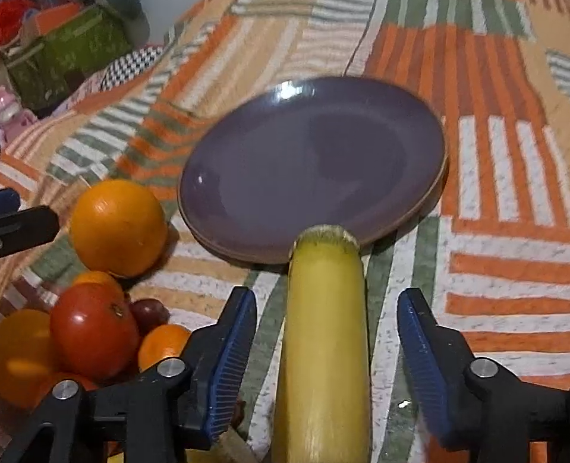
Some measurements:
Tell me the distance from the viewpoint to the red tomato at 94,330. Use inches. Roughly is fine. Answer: roughly 6 inches
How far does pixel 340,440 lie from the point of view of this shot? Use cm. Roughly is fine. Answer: roughly 11 centimeters
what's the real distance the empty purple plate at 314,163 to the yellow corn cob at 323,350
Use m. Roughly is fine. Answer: roughly 0.15 meters
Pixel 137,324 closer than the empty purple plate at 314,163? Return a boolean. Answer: true
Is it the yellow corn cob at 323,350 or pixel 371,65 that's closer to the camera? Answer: the yellow corn cob at 323,350
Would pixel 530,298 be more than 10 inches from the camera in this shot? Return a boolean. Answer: false
